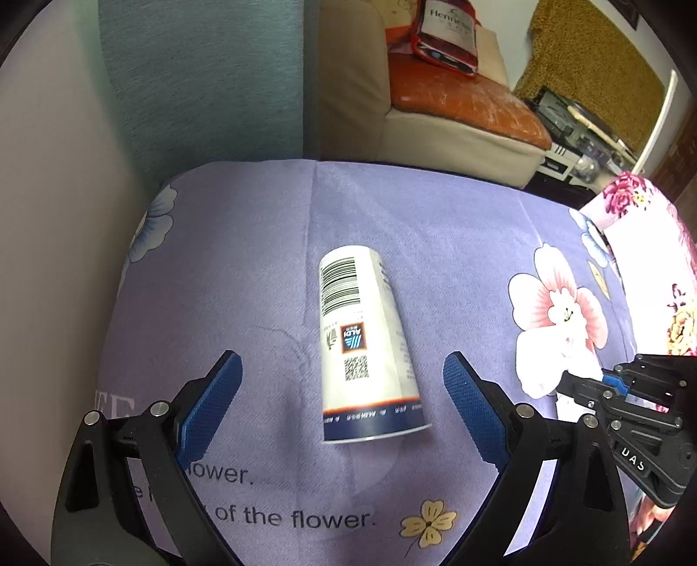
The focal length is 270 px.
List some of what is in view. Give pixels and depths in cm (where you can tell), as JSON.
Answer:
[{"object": "purple flowered cloth", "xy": [458, 227], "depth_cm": 22.7}, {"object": "pink flowered fabric", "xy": [644, 243]}, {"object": "white paper cup", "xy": [363, 343], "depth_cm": 12.6}, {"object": "red bag", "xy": [448, 34]}, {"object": "orange cushion", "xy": [461, 104], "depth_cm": 59.9}, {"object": "teal curtain", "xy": [201, 78], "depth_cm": 19.5}]

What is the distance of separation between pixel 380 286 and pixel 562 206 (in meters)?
0.341

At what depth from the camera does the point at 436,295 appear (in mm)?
195

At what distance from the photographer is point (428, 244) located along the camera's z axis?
21.5 cm

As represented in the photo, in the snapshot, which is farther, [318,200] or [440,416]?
[318,200]

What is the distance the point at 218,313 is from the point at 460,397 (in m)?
0.160

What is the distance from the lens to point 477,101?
24.22 inches

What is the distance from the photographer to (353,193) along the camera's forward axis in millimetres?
234

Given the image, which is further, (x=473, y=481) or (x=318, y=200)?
(x=318, y=200)

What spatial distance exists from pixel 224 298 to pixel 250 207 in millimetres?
87

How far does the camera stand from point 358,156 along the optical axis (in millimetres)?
769

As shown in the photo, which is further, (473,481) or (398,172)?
(398,172)

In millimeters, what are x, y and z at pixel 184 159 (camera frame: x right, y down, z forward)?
(-197, -157, 270)

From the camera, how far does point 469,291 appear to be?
0.199m

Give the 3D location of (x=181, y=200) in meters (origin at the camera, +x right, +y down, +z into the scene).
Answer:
(-0.153, -0.079, 0.217)

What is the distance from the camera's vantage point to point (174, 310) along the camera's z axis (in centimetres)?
17.2

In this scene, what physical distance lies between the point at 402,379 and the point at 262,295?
0.113m

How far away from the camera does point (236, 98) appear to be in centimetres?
23.9
